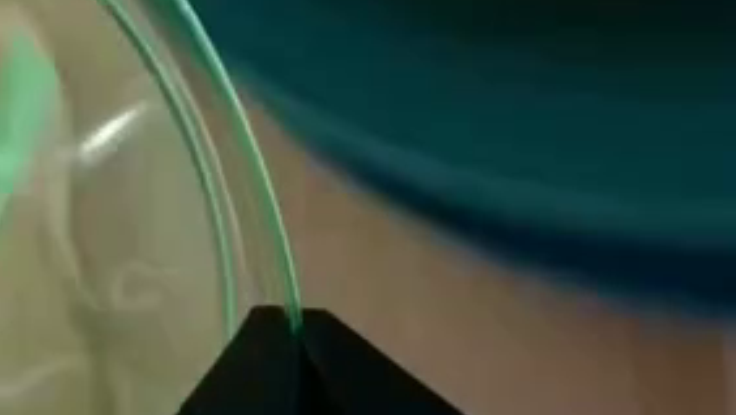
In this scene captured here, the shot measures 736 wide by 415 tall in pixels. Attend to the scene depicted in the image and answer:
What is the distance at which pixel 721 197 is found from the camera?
15.3 centimetres

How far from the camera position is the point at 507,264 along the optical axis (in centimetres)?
16.5

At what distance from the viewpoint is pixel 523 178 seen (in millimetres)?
159

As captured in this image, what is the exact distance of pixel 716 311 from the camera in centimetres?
15.7

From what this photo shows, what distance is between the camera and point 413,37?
16.8 centimetres

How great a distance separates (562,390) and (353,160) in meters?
0.062

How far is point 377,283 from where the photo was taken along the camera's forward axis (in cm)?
18.8

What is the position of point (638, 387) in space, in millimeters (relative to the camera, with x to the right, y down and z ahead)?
(51, 35, 173)

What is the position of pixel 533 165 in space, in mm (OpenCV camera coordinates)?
(29, -8, 159)

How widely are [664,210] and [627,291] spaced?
0.016 metres

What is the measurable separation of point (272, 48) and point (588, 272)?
73mm

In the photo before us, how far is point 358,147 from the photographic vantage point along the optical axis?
0.543ft

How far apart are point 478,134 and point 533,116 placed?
1.0 cm

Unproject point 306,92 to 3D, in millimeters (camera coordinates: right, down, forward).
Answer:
(-13, -23, 167)

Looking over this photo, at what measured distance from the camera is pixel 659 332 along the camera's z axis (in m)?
0.172

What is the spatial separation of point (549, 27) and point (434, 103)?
2.5 cm

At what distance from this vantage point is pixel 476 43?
0.167m
